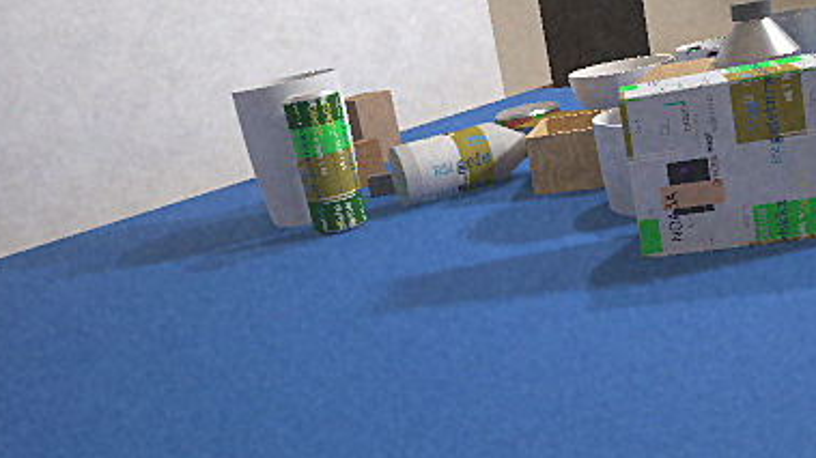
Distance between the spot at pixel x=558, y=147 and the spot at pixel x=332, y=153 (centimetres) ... 20.7 cm
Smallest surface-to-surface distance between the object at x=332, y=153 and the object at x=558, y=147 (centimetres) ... 16.2 cm
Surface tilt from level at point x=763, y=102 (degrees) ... 90 deg
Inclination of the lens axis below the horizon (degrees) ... 15 deg
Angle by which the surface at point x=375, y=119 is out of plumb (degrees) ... 0 deg
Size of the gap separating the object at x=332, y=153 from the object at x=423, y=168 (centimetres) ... 4.2 cm
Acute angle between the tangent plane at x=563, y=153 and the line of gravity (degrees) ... 0 deg
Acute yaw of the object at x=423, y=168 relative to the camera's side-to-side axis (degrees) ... 16 deg
